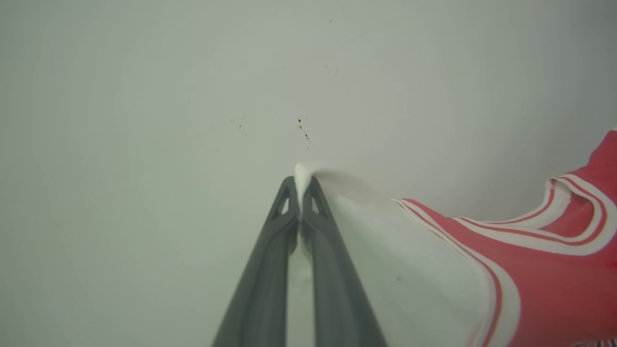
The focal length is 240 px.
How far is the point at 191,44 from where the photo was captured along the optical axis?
37.8 cm

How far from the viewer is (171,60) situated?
0.375m

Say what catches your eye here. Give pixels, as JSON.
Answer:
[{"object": "plain pale wall", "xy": [144, 97]}]
